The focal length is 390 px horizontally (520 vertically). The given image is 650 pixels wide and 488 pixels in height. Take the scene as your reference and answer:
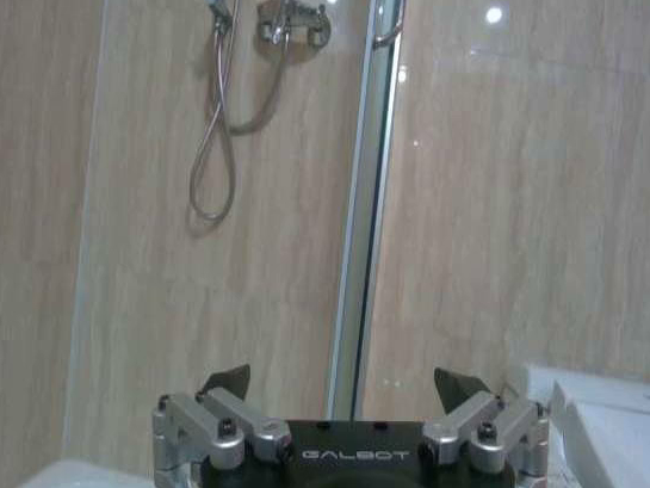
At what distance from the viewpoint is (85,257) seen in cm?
113.4

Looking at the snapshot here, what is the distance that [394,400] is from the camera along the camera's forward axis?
1.072 metres

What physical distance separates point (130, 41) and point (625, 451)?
4.543 feet

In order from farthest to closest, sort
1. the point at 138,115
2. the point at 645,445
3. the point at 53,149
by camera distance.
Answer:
the point at 138,115 → the point at 53,149 → the point at 645,445

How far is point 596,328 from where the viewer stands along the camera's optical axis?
1.037m

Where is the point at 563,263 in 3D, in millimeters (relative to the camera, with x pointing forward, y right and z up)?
(1048, 642, -38)

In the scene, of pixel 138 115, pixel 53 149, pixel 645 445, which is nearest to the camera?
pixel 645 445

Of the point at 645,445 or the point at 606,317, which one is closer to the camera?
the point at 645,445

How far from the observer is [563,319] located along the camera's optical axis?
1.043m

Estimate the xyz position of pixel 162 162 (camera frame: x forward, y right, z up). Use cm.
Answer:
(112.7, -46.8, 17.7)

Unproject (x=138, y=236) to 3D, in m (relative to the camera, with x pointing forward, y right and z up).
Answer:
(1.126, -0.538, 0.016)

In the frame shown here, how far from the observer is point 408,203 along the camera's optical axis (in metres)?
1.082

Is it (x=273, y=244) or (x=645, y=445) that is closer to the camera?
(x=645, y=445)

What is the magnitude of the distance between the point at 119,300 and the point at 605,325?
4.409 feet

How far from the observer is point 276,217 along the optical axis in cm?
110.4

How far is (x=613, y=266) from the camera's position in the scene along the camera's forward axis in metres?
1.039

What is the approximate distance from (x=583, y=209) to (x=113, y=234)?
1313mm

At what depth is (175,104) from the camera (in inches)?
44.46

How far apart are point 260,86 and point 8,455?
962 millimetres

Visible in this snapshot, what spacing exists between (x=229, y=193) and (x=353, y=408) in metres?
0.613

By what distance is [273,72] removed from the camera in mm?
1114

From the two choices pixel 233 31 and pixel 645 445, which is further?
pixel 233 31

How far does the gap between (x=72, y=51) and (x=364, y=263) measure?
92.2 centimetres
